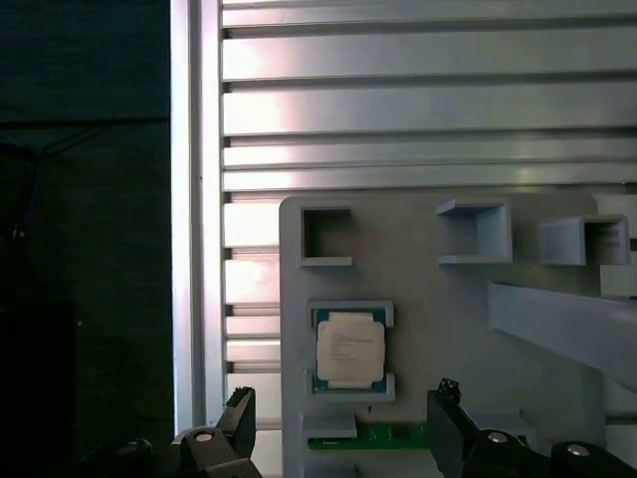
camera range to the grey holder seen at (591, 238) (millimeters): 249
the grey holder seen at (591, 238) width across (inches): 1.1
